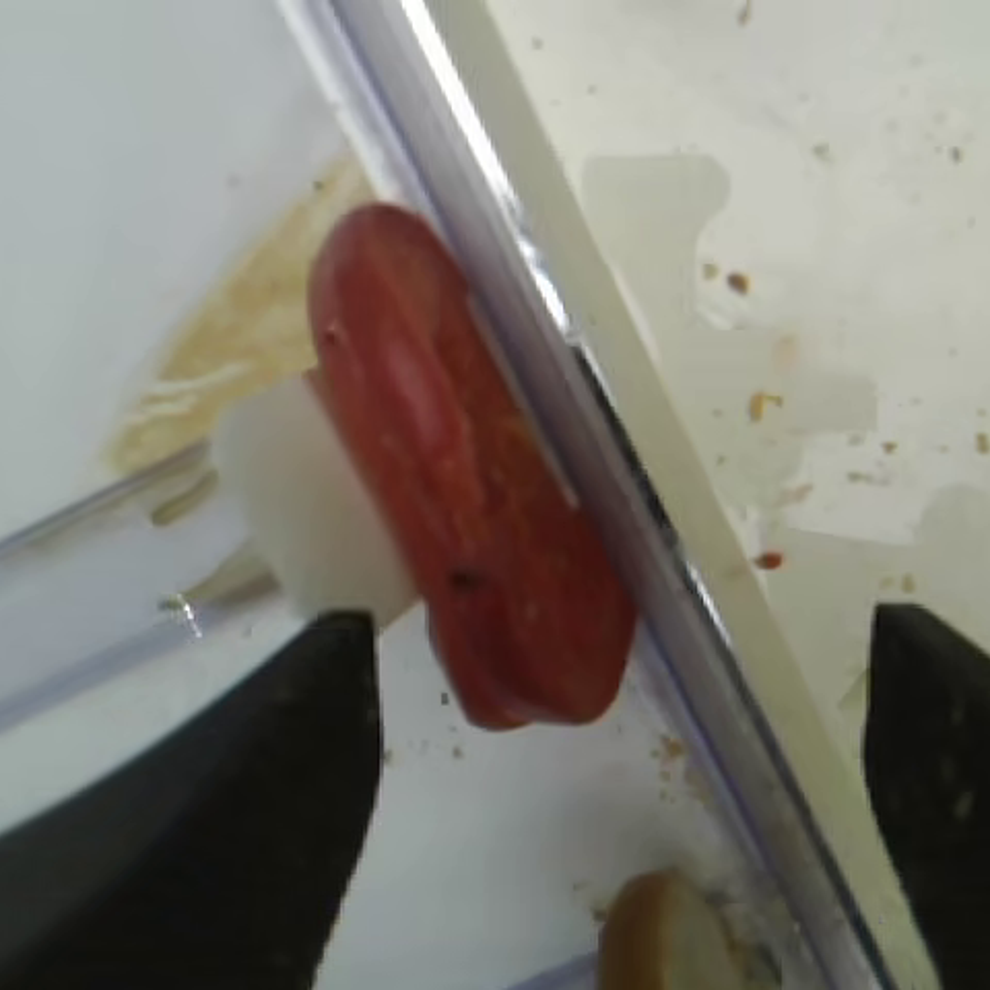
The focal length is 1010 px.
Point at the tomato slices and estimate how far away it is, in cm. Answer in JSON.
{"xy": [469, 475], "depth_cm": 14.8}
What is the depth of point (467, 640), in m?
0.152
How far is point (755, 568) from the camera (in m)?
0.202
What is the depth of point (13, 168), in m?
0.187
